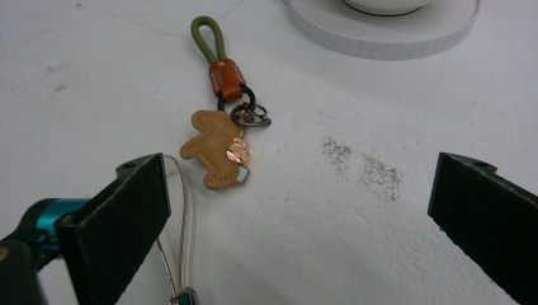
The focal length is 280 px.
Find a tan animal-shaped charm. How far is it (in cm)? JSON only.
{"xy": [213, 146], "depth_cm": 16.2}
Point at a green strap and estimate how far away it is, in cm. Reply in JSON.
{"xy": [204, 20], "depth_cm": 24.6}
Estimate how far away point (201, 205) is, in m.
0.154
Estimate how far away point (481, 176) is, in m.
0.074
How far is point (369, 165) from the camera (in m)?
0.160
